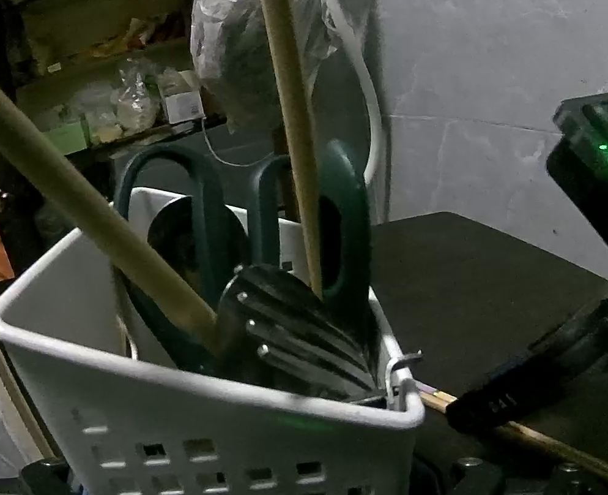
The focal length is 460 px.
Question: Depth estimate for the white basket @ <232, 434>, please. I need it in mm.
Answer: It's 79 millimeters away.

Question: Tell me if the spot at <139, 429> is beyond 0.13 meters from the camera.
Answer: no

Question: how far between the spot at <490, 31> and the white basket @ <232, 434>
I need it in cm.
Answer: They're about 59.2 centimeters apart.

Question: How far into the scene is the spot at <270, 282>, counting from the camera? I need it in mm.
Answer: Its depth is about 101 millimeters.

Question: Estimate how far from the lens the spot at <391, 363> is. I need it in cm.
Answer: It's 10.2 centimeters away.

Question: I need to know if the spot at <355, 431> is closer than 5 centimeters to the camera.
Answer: no

